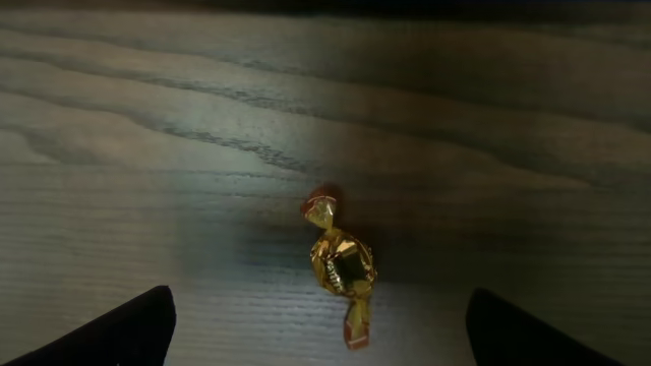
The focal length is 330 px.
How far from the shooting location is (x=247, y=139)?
12.5 cm

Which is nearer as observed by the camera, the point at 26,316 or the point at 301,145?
the point at 301,145

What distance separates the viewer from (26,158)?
13.2cm

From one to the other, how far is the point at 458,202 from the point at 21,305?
0.615ft

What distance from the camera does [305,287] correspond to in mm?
134

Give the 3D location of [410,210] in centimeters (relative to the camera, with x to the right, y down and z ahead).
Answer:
(3.3, 0.9, 12.6)

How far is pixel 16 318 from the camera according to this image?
5.69 inches

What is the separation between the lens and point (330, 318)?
0.136 m

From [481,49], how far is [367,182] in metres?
0.061

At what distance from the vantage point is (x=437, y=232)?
4.97 inches

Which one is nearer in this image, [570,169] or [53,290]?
[570,169]

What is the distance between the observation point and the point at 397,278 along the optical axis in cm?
13.0

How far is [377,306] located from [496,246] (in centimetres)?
5.1

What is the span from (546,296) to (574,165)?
51 millimetres

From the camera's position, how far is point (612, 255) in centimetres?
12.4

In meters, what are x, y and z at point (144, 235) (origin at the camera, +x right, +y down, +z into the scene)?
(-0.072, 0.020, 0.134)

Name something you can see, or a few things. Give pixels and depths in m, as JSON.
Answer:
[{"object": "gold-wrapped candy", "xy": [341, 266], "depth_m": 0.118}]
